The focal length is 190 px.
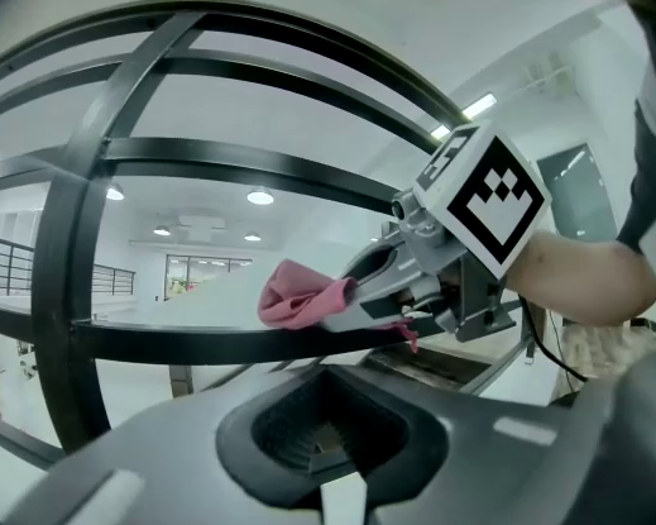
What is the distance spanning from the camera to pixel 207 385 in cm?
107.8

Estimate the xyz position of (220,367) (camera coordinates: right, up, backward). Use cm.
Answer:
(-77.4, -74.8, -113.9)

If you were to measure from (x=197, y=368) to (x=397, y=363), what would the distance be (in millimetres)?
1533

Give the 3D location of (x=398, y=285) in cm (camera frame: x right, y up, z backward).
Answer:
(5.0, -1.6, -12.9)

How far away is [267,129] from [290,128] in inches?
15.52

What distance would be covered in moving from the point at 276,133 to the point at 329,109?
100.5cm

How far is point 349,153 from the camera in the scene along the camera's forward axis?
2.77m

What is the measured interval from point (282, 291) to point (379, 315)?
0.08 m

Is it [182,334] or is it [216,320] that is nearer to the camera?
[182,334]

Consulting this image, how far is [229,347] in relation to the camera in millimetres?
148

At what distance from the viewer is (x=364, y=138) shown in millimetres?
2403

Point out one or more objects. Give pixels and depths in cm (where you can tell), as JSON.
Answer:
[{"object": "horizontal bar", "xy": [176, 342], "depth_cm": 12.9}, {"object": "cloth", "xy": [297, 300]}]

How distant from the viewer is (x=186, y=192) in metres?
3.82

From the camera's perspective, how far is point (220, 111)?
7.786 ft

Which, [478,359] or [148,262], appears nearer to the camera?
[478,359]

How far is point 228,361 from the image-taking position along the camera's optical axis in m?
0.15

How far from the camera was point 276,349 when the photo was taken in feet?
0.53

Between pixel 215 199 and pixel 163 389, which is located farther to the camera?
pixel 215 199
